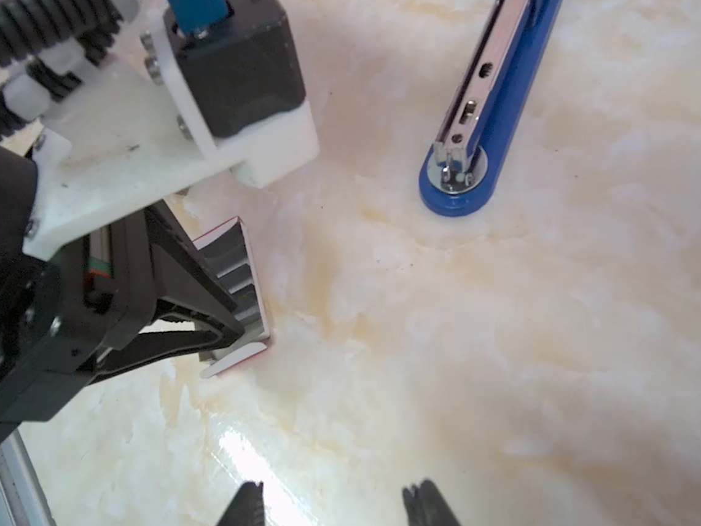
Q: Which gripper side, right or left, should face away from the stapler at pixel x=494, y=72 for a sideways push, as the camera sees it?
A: left
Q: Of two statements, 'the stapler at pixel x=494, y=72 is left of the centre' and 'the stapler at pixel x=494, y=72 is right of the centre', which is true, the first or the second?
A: the second
